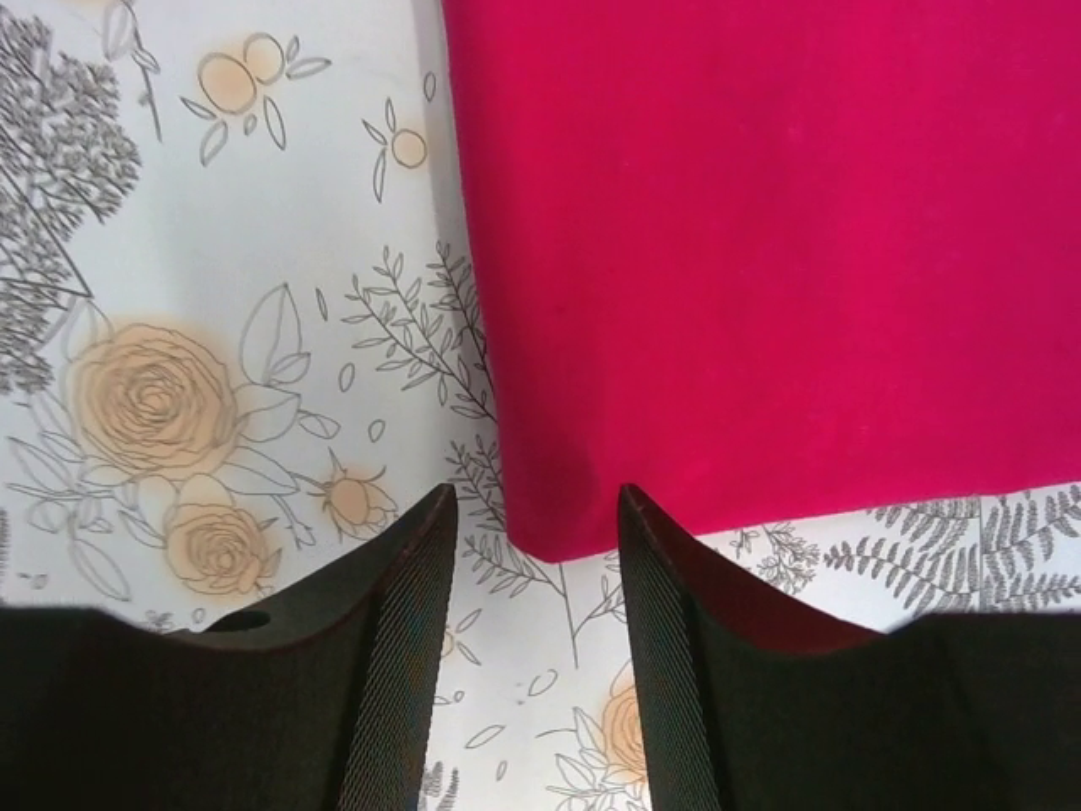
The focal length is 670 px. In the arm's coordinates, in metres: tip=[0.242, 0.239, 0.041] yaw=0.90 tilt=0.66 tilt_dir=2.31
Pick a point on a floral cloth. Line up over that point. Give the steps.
Floral cloth: at (245, 370)
Going straight down, the gripper lands at: (526, 471)
Error right in the picture ≈ -0.068 m
Error up in the picture ≈ 0.025 m
Picture right, in the arm's axes = (cos(yaw), sin(yaw)) = (cos(0.90), sin(0.90)) = (0.622, 0.783)
Picture up, in the arm's axes = (-sin(yaw), cos(yaw)) = (-0.783, 0.622)
Move = error right × picture right + error up × picture up = -0.068 × (0.622, 0.783) + 0.025 × (-0.783, 0.622) = (-0.062, -0.038) m
Goal = tip + move = (0.242, 0.239) + (-0.062, -0.038) = (0.180, 0.201) m
Distance to move = √((-0.062)² + (-0.038)²) = 0.073 m
Lined up to begin with (within 0.02 m)? 0.073 ≥ 0.02, so no
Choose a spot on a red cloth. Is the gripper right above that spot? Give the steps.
Red cloth: at (774, 232)
Going straight down, the gripper lands at: (526, 471)
Error right in the picture ≈ 0.058 m
Error up in the picture ≈ 0.059 m
Picture right, in the arm's axes = (cos(yaw), sin(yaw)) = (cos(0.90), sin(0.90)) = (0.622, 0.783)
Picture up, in the arm's axes = (-sin(yaw), cos(yaw)) = (-0.783, 0.622)
Move = error right × picture right + error up × picture up = 0.058 × (0.622, 0.783) + 0.059 × (-0.783, 0.622) = (-0.010, 0.082) m
Goal = tip + move = (0.242, 0.239) + (-0.010, 0.082) = (0.232, 0.321) m
Distance to move = √((-0.010)² + 0.082²) = 0.083 m
Lined up (within 0.02 m)? 0.083 ≥ 0.02, so no
